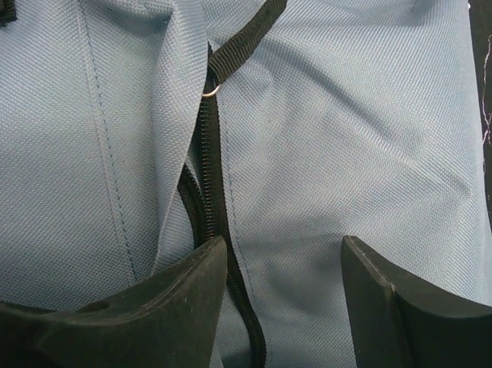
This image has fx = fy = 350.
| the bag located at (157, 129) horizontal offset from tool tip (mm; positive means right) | -38 |
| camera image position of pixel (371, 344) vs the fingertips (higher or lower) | lower |
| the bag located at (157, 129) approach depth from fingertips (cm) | 1.6 |
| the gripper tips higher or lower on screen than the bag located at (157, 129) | lower |
